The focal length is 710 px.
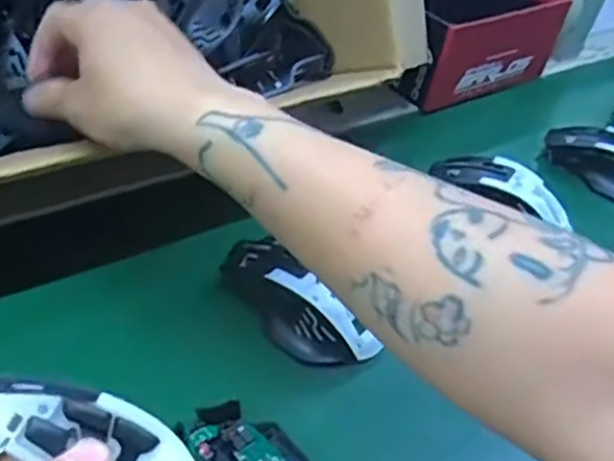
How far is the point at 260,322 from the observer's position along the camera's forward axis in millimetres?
455

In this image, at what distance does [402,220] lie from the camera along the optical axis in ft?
0.981

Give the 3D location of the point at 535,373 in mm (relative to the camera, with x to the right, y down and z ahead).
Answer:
(86, 54, 280)

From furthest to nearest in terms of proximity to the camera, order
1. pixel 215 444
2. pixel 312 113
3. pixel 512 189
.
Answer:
1. pixel 312 113
2. pixel 512 189
3. pixel 215 444

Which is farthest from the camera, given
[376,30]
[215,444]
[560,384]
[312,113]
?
[312,113]

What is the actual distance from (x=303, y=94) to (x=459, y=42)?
0.699ft

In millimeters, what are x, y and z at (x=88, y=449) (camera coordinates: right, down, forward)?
(-75, 75, 239)

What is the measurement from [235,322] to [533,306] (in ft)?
0.746

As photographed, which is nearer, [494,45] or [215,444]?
[215,444]

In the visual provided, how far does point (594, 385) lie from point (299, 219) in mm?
132

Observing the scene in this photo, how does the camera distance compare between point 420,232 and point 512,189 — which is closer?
point 420,232

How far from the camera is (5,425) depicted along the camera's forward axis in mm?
233

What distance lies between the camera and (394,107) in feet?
2.290

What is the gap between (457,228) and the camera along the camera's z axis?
0.955 feet

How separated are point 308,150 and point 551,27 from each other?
53.9 cm

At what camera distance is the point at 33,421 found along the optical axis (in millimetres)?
237

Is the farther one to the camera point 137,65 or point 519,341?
point 137,65

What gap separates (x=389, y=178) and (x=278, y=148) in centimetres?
5.0

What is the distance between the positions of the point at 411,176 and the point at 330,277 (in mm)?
57

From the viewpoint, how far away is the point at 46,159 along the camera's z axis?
374 millimetres

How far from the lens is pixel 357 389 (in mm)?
433

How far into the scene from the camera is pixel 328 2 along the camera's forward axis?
547 mm

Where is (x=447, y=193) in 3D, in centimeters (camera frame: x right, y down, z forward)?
(5.9, -1.6, 30.6)
